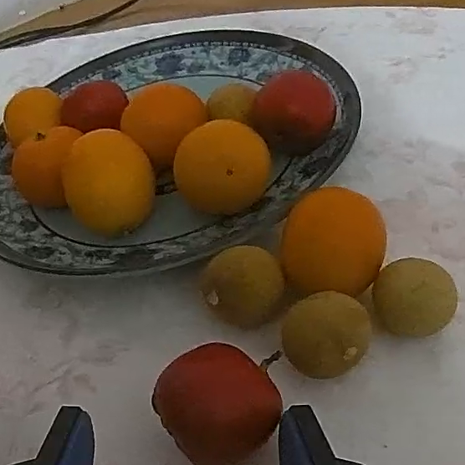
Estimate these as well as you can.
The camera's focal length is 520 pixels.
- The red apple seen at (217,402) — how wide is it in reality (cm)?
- 3 cm, roughly.
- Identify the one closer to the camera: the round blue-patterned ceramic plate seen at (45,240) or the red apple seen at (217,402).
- I'd say the red apple.
